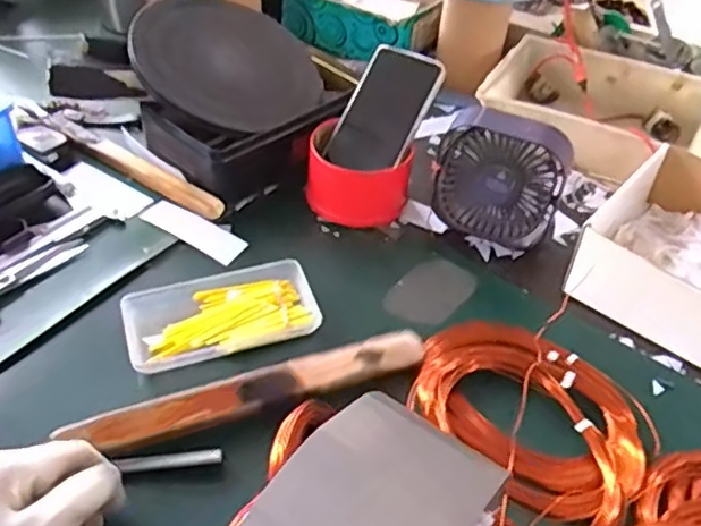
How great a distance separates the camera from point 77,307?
0.59 metres

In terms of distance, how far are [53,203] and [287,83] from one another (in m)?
0.27

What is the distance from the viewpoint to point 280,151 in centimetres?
69.3

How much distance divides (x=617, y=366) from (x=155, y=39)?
0.53 m

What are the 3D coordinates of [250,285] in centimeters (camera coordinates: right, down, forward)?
(-8.7, 1.9, 59.4)

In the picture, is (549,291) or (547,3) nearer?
(549,291)

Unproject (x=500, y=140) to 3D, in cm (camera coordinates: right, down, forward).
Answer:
(13.8, -11.3, 63.0)

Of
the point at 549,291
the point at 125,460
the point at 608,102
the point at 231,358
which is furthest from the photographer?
the point at 608,102

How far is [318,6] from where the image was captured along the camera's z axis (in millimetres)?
903

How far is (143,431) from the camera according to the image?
1.576 ft

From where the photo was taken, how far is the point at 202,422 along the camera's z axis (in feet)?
1.61

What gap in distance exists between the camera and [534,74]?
83.5 cm

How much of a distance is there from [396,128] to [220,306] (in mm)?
253

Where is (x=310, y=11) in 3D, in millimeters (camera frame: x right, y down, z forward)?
(-54, -336, 914)

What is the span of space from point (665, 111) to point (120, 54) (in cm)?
60.7

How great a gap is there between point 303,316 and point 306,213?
15.0 cm

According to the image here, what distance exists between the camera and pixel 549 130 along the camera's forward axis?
0.61m

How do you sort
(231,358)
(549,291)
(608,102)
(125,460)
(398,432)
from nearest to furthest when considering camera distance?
(398,432) → (125,460) → (231,358) → (549,291) → (608,102)

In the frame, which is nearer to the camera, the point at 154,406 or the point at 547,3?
the point at 154,406

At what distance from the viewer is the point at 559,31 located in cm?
87.7

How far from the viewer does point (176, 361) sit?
540 millimetres

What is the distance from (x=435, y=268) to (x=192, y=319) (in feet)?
0.75

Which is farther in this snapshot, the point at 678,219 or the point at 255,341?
the point at 678,219
